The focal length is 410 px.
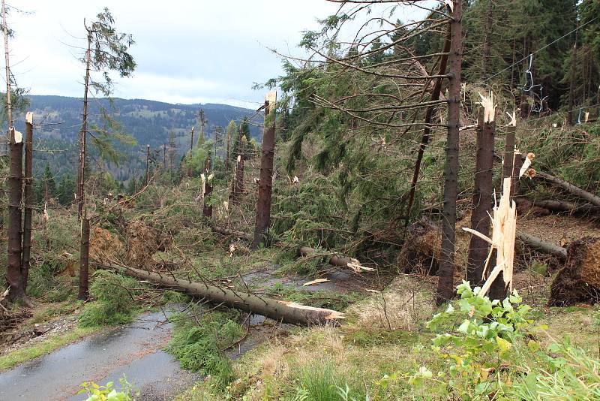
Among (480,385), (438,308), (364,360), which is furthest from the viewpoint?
(438,308)

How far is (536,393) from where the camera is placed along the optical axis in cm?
179

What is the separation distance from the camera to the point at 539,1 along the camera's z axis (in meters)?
23.2

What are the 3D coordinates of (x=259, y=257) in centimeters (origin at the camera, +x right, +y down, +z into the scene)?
(-104, 146, 1063)

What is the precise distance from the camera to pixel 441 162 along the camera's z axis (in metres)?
7.41

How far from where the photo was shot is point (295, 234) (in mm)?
10008

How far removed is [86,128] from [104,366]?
22.4 feet

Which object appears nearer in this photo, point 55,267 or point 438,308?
point 438,308

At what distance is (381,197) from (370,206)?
0.60m

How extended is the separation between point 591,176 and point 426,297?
229 inches

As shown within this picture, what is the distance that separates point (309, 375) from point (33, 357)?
4625mm

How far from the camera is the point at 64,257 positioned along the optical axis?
9.93 m

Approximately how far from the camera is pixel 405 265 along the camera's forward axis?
7.55 meters

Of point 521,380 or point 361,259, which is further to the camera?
point 361,259

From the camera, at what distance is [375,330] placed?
4.50m

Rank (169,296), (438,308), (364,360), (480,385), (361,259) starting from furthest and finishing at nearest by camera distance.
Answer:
(361,259) > (169,296) > (438,308) > (364,360) > (480,385)

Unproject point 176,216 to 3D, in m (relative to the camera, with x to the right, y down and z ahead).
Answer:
(-3.74, 0.49, 12.51)

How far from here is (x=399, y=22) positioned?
18.0 feet

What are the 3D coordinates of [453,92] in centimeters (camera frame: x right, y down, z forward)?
(188, -132, 504)

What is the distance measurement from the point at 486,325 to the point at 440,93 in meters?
5.75

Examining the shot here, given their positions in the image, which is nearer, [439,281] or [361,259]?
[439,281]

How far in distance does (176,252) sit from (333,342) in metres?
7.22

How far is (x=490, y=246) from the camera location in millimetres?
5039
